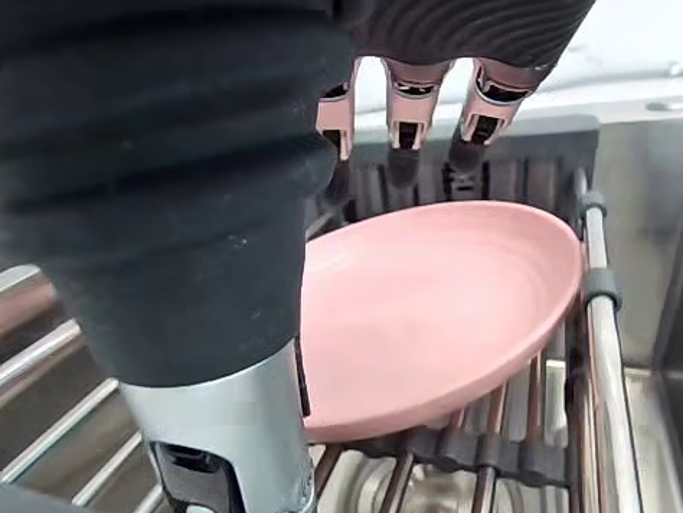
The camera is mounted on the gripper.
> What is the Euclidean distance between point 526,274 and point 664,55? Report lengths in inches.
10.6
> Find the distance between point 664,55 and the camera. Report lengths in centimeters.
35.3
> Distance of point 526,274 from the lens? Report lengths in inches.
9.0
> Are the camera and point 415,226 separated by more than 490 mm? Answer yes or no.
no
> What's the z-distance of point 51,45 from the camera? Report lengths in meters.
0.040
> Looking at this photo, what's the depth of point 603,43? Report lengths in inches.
14.4
